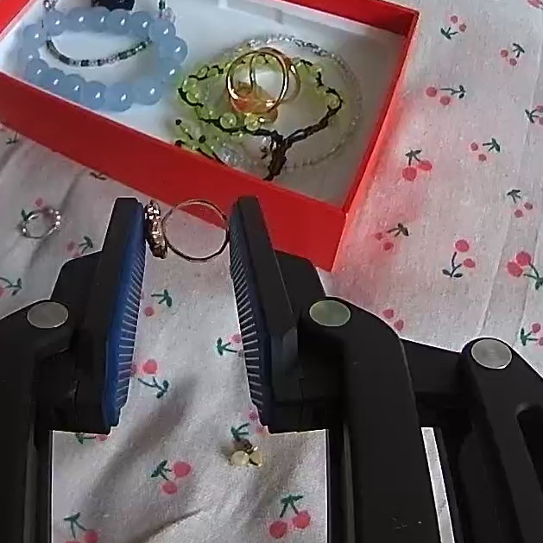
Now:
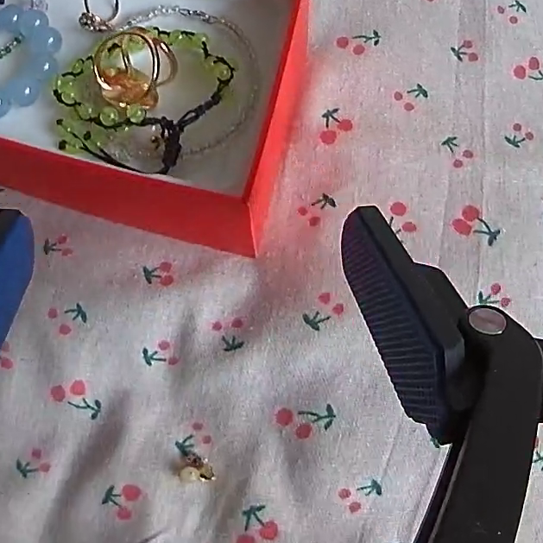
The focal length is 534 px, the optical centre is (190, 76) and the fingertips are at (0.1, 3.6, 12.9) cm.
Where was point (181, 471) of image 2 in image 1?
[232, 455]
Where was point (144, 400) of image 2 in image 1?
[210, 385]
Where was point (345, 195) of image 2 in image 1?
[418, 227]
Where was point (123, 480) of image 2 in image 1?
[175, 457]
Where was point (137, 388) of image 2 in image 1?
[205, 374]
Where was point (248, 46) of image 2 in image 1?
[354, 81]
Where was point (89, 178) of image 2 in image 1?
[202, 176]
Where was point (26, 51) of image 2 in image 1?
[153, 55]
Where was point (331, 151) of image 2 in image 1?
[410, 186]
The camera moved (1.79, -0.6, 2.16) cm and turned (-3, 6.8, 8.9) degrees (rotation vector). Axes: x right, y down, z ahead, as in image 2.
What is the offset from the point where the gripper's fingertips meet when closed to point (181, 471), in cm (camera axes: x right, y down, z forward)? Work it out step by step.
Same point in image 1: (232, 455)
Lens distortion: too large to triangulate
Depth by eye ≈ 13.3 cm
Right of the camera ≈ -0.3 cm
Down from the camera ≈ 12.3 cm
Offset = (right, down, depth) - fingertips = (-0.3, 12.3, 13.3) - (0.1, 3.6, 12.9) = (-0.4, 8.7, 0.4) cm
Between the fingers? no
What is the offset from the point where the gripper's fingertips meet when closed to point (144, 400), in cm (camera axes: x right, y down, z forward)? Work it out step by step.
Same point in image 1: (210, 385)
Lens distortion: too large to triangulate
Depth by eye ≈ 15.0 cm
Right of the camera ≈ -1.5 cm
Down from the camera ≈ 10.5 cm
Offset = (right, down, depth) - fingertips = (-1.5, 10.5, 15.0) - (0.1, 3.6, 12.9) = (-1.6, 6.9, 2.1) cm
Between the fingers? no
